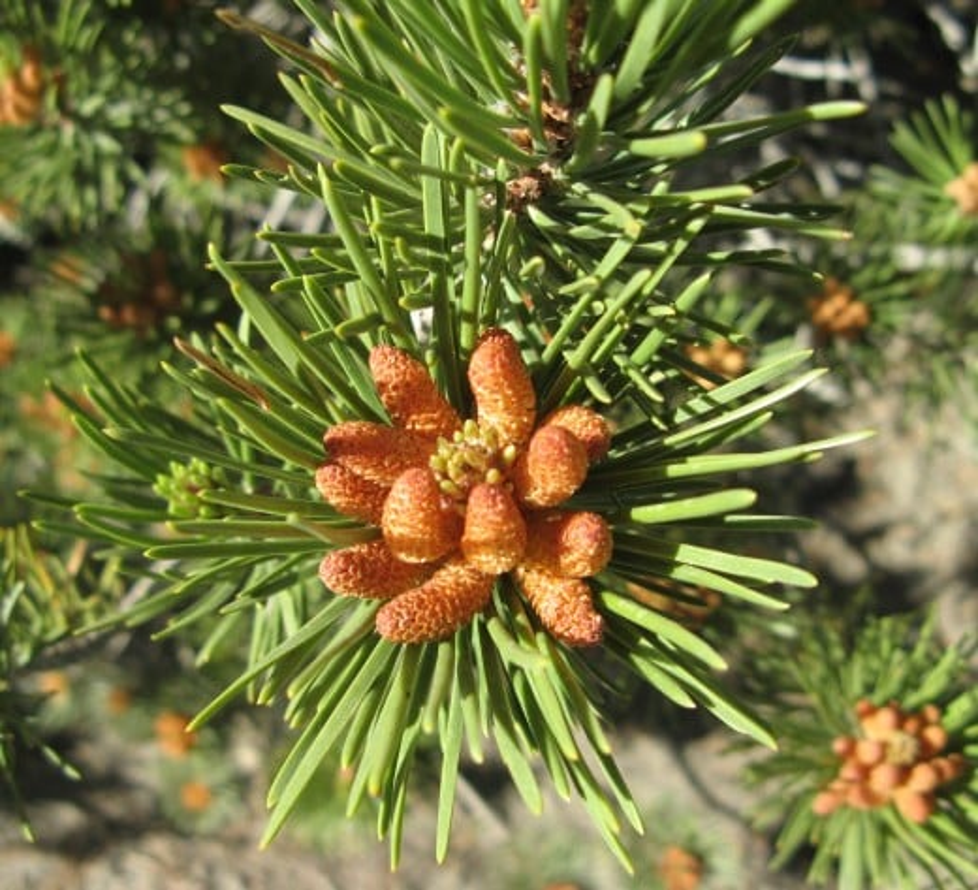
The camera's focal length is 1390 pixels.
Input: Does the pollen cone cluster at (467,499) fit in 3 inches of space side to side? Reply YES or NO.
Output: YES
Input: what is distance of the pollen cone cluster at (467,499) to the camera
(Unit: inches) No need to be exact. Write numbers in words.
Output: five inches
